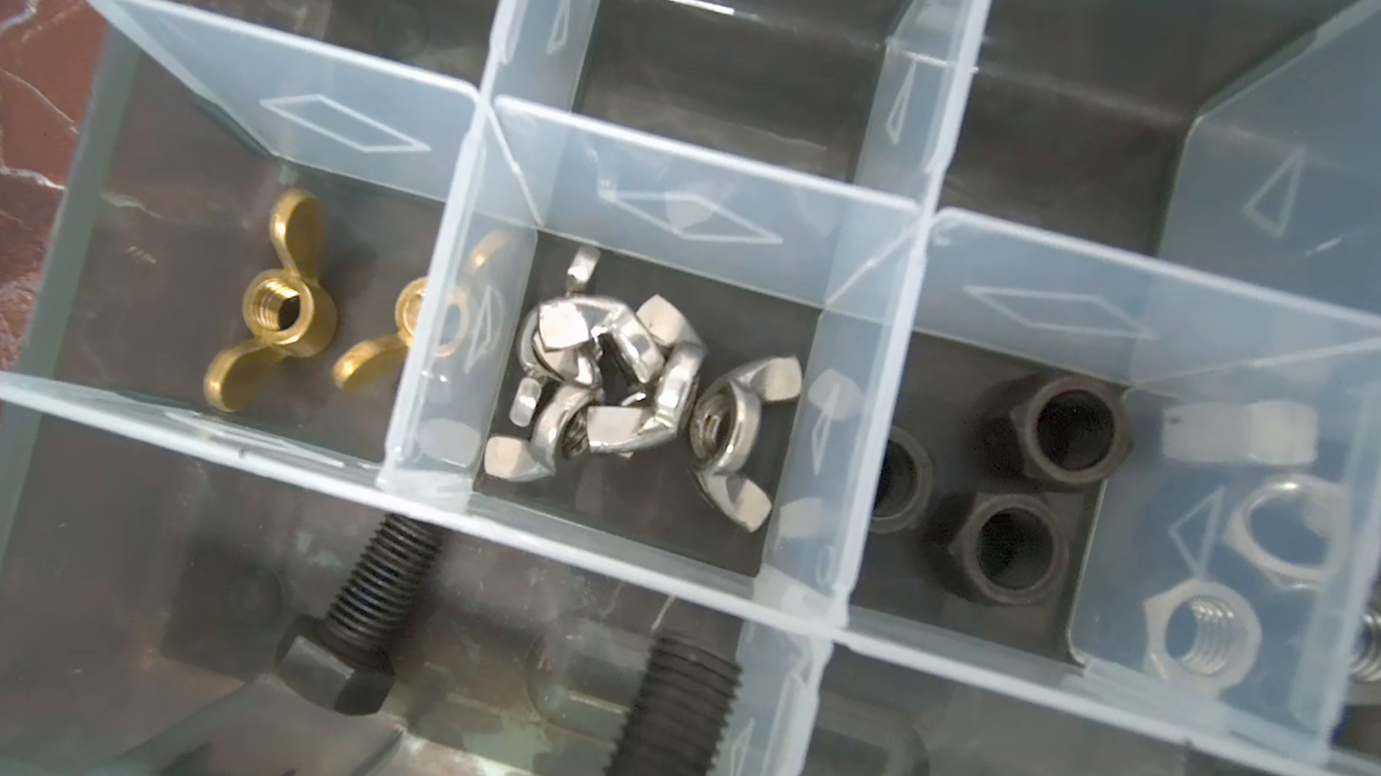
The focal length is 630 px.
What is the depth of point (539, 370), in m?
0.142
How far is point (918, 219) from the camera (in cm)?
9.6
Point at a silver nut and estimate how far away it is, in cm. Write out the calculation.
Position in the image: (1209, 664)
Edges: (1147, 636), (1261, 636)
Apparent span = 1261 − 1147 = 114 px
True span ≈ 2.0 cm
Distance = focal length × true span / apparent span = 630 × 2.0 / 114 = 11.1 cm
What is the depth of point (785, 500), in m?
0.140
